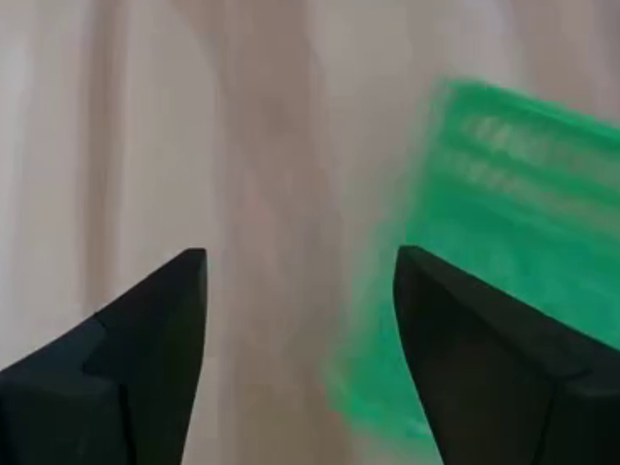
Please state the horizontal and vertical adjustment that aligns the gripper's axis with the green basket @ <565, 277>.
A. 4.8 inches right and 2.4 inches up
B. 4.8 inches right and 2.4 inches down
C. 4.8 inches left and 2.4 inches down
D. 4.8 inches left and 2.4 inches up
B. 4.8 inches right and 2.4 inches down

With 2 inches more along my pointing direction, would I still be short of the green basket @ <565, 277>?
A. Yes
B. No
A. Yes

